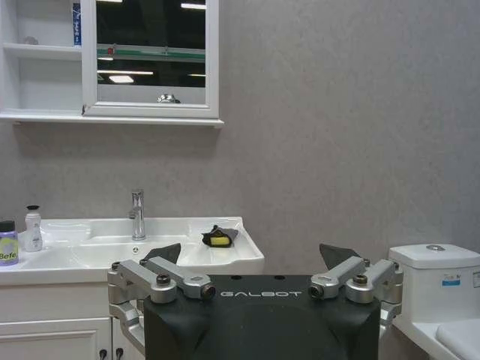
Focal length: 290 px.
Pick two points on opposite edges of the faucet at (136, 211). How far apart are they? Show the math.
Actual size: about 19.0 cm
Edges: (135, 190), (138, 240)
Apparent size = sqrt((138 - 135)^2 + (240 - 190)^2) = 50 px
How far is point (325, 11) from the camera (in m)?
1.190
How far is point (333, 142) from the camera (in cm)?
123.4
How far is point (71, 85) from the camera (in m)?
1.108
